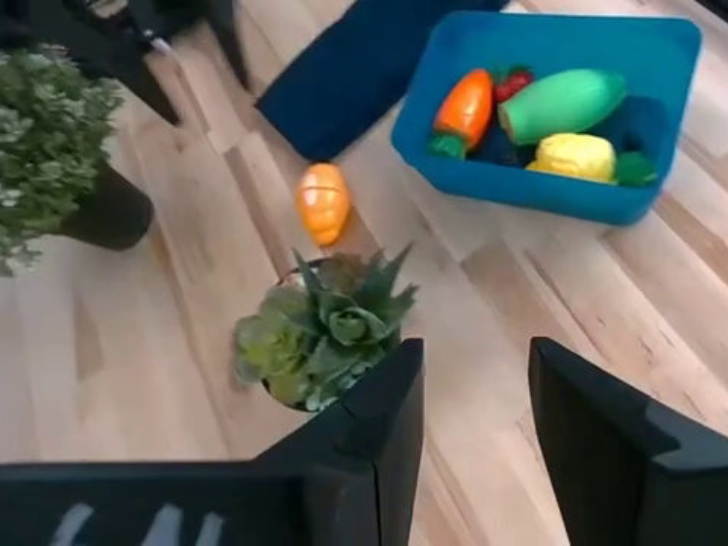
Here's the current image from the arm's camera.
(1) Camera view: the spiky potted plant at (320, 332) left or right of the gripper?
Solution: Left.
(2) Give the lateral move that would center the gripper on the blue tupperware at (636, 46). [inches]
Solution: 5.0 inches to the right.
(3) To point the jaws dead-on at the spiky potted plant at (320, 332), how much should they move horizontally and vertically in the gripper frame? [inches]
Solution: 3.1 inches to the left / 3.1 inches down.
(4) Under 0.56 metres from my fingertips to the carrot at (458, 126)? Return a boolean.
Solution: True
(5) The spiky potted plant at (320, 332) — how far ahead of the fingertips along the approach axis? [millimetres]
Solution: 163 millimetres.
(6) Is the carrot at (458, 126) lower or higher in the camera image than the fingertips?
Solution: Higher.
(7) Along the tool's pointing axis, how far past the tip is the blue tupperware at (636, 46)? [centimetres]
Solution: 27.5 centimetres.
